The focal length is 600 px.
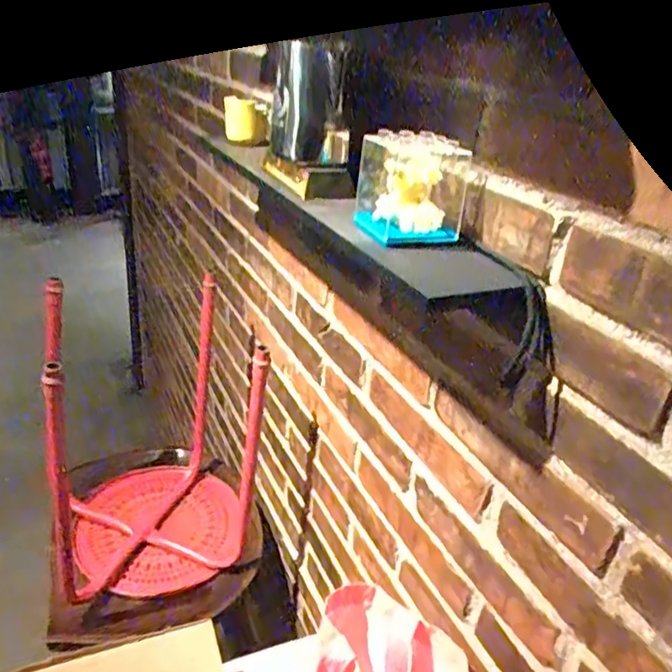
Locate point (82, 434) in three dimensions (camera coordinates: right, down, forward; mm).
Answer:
(-466, 180, 1100)

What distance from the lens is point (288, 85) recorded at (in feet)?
2.032

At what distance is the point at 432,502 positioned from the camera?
62.1 cm

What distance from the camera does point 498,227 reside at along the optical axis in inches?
19.22

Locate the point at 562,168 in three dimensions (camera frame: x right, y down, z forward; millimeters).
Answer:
(160, -118, 423)

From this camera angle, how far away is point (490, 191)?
49.5cm

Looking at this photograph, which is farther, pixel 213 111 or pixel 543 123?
pixel 213 111

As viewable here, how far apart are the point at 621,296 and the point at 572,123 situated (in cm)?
12.2

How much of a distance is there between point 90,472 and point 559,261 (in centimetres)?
102.0

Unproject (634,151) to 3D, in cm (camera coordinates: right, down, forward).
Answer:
(18.2, -11.2, 36.4)

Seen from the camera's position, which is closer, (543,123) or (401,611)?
(543,123)

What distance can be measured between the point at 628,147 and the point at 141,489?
102.9cm

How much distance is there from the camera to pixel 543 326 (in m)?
0.448

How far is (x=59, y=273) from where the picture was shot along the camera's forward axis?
676 mm

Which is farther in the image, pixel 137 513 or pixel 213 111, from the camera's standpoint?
pixel 137 513

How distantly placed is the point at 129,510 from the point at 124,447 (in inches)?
4.71

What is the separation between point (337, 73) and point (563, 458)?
0.425m

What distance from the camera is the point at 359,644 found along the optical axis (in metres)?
0.646

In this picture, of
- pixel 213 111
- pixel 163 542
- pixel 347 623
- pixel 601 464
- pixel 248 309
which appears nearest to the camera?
pixel 601 464

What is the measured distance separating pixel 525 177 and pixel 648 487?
238 millimetres

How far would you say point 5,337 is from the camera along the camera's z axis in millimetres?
660

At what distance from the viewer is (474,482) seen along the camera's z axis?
55.6 cm

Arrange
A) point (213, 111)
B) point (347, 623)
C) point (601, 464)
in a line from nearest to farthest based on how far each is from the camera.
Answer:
point (601, 464), point (347, 623), point (213, 111)
